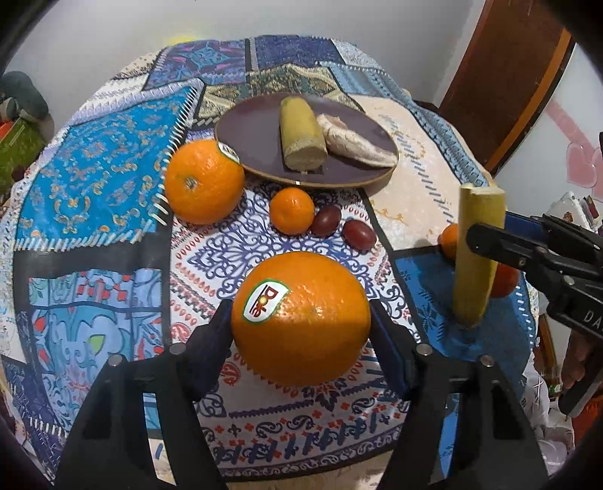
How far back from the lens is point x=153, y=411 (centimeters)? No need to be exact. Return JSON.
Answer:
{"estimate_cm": 9}
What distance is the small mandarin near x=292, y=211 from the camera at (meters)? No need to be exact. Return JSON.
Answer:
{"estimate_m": 0.16}
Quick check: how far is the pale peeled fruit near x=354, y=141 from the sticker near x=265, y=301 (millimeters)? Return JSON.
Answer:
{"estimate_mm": 171}
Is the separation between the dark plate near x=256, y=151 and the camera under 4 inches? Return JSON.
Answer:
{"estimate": false}
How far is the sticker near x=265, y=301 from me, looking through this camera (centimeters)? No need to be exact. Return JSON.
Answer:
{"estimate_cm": 9}
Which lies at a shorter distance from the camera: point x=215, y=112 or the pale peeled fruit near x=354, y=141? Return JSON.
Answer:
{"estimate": "pale peeled fruit near x=354, y=141"}
